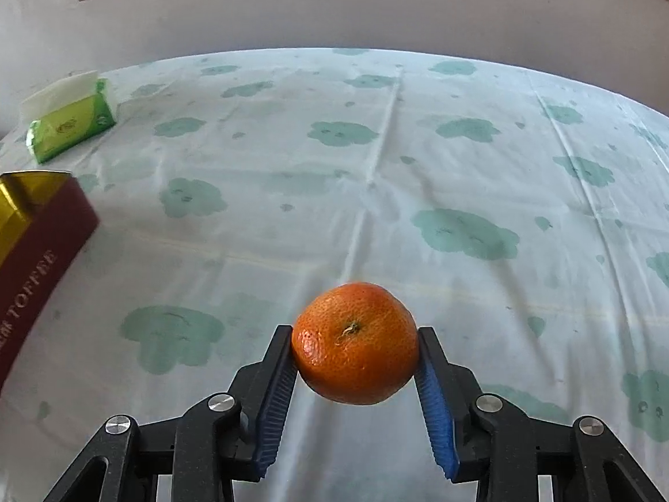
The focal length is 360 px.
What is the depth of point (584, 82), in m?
0.595
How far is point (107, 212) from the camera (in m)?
0.252
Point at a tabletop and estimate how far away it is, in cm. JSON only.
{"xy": [466, 176], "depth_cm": 26.5}
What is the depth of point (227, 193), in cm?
26.0
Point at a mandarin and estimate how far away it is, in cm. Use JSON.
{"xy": [354, 343], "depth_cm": 9.7}
